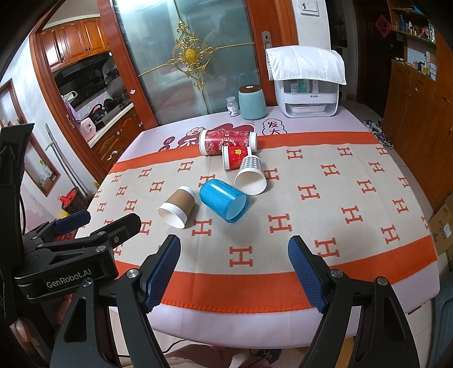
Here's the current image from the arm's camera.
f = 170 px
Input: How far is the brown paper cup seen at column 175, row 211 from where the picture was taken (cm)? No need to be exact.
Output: 37 cm
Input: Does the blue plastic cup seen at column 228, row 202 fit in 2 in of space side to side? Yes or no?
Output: no
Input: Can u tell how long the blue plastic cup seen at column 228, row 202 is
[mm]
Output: 116 mm
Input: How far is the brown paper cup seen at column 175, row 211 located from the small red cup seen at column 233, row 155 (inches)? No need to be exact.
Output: 8 in
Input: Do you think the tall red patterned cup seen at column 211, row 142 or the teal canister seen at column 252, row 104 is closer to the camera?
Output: the tall red patterned cup
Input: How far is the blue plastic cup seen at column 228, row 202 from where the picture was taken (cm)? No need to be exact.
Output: 36 cm
